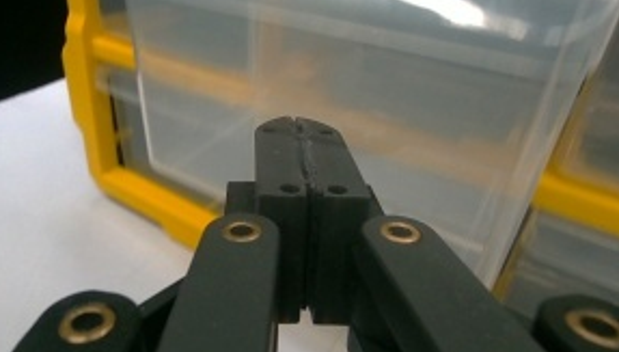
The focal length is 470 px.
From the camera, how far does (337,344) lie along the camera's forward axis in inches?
9.96

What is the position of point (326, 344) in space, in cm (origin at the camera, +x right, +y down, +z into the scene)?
(0.8, 8.7, 25.2)

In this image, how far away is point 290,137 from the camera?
117mm

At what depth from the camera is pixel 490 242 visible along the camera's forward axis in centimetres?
19.3

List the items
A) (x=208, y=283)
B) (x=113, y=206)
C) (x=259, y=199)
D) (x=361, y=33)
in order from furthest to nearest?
(x=113, y=206), (x=361, y=33), (x=259, y=199), (x=208, y=283)

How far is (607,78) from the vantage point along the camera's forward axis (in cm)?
15.8

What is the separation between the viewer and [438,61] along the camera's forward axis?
0.169 metres

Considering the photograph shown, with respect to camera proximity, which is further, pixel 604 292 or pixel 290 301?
pixel 604 292

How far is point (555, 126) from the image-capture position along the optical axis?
0.532ft

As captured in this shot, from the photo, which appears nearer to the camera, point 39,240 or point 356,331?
point 356,331

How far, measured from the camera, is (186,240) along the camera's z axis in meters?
0.291

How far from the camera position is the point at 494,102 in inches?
6.60

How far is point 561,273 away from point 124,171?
25.8 cm

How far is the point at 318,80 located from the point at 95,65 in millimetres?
154

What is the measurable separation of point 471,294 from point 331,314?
3.3 cm

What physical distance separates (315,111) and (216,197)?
0.318 feet

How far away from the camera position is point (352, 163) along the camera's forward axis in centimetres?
9.7

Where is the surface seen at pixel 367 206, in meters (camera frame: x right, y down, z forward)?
(0.010, 0.005, 0.086)

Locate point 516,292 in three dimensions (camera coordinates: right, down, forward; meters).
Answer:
(0.084, 0.048, 0.207)

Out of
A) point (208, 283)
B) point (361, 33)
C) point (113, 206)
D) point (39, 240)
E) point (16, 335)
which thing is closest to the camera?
point (208, 283)

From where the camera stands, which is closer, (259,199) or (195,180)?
(259,199)

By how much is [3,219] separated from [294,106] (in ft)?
0.741

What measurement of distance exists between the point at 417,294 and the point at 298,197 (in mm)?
29
